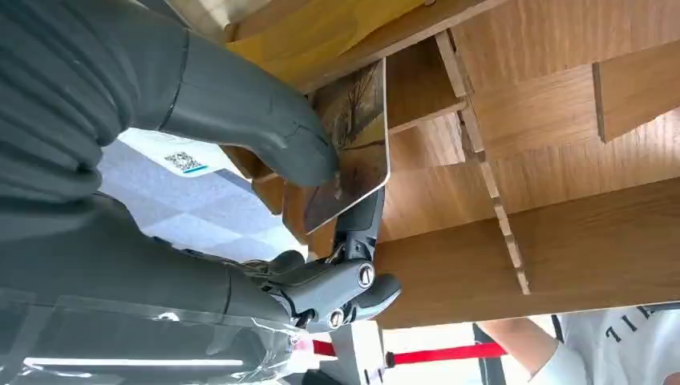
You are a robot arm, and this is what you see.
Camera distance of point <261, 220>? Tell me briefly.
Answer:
That's 2.33 m.
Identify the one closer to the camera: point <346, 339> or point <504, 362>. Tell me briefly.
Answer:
That would be point <346, 339>.
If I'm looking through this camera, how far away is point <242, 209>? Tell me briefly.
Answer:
Roughly 2.18 m from the viewpoint.
